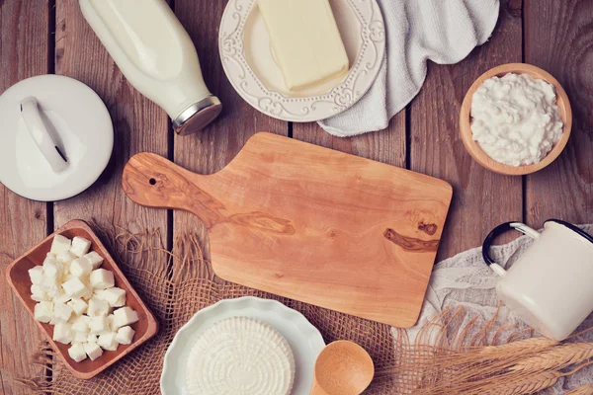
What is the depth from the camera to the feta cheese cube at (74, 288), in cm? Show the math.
Edges: (69, 278), (84, 297)
Physical span across the line of sight ≈ 3.6 cm
Apparent span = √((84 - 69)² + (297 - 278)²) = 24 px
Focal length ≈ 590 px
Depth = focal length × physical span / apparent span = 590 × 3.6 / 24 = 88.5 cm
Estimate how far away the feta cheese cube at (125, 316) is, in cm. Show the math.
Edges: (112, 317), (138, 317)
Physical span across the line of sight ≈ 4.0 cm
Apparent span = 138 - 112 = 26 px
Depth = focal length × physical span / apparent span = 590 × 4.0 / 26 = 90.8 cm
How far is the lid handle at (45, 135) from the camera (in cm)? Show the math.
Edges: (24, 99), (60, 172)
Physical span across the line of sight ≈ 12.1 cm
Apparent span = √((60 - 24)² + (172 - 99)²) = 81 px
Depth = focal length × physical span / apparent span = 590 × 12.1 / 81 = 88.1 cm
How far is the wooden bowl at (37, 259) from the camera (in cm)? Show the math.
Edges: (41, 241), (122, 358)
Physical span across the line of sight ≈ 22.3 cm
Apparent span = √((122 - 41)² + (358 - 241)²) = 142 px
Depth = focal length × physical span / apparent span = 590 × 22.3 / 142 = 92.7 cm
